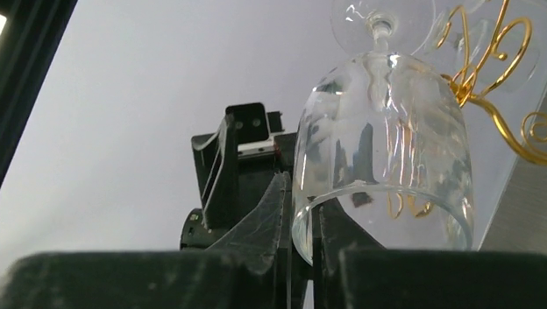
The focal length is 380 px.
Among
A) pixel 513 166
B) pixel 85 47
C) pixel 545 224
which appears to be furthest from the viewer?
pixel 85 47

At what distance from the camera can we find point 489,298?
0.030 meters

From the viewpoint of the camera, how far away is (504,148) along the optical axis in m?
0.775

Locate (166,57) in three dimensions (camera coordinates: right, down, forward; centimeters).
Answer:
(-20.9, -19.3, 76.9)

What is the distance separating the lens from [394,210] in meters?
0.120

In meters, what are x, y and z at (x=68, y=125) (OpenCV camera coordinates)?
(-0.395, -0.057, 0.773)

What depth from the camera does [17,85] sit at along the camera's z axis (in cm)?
222.2

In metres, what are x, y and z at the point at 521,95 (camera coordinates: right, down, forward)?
(0.526, -0.125, 0.750)

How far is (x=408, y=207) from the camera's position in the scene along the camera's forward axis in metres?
0.118

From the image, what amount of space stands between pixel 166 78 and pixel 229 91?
0.407ft

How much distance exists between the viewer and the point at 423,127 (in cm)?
12.3

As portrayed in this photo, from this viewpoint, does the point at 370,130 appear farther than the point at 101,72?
No

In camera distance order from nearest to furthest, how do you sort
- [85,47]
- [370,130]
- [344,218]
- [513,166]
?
[344,218] < [370,130] < [513,166] < [85,47]

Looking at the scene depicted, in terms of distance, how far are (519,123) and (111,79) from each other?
826 millimetres

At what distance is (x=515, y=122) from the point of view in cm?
74.7

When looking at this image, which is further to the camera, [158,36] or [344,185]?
[158,36]

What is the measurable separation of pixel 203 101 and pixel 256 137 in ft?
1.383

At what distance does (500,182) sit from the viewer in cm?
74.0

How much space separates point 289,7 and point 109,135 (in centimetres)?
44.0

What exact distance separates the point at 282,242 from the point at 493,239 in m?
0.754

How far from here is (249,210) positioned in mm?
300

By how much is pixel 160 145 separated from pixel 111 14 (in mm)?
272

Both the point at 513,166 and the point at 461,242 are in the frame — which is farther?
the point at 513,166
